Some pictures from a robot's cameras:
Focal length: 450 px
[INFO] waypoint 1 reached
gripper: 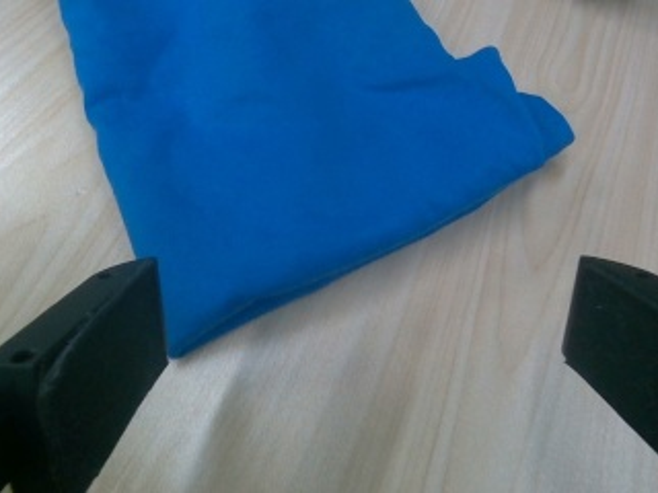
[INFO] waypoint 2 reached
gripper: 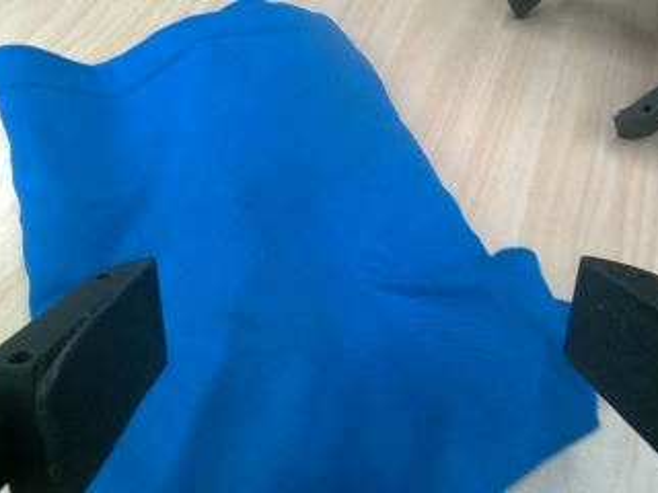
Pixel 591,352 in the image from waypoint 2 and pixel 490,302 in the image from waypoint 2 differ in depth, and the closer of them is pixel 591,352 in the image from waypoint 2.
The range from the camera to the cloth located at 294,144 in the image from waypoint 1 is 158 mm.
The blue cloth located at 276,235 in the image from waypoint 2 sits 150 mm from the camera.
